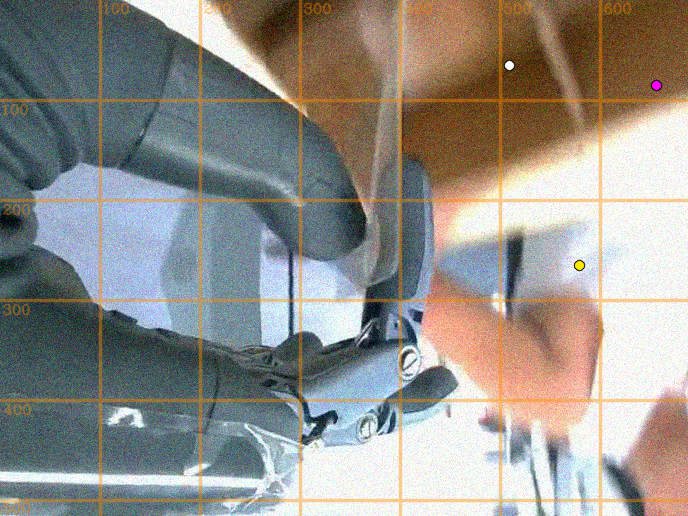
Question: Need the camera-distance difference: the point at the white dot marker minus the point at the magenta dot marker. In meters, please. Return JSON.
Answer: {"answer_m": 0.031}

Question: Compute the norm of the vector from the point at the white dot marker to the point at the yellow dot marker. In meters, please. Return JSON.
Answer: {"answer_m": 0.505}

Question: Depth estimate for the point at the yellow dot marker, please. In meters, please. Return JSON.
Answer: {"answer_m": 0.645}

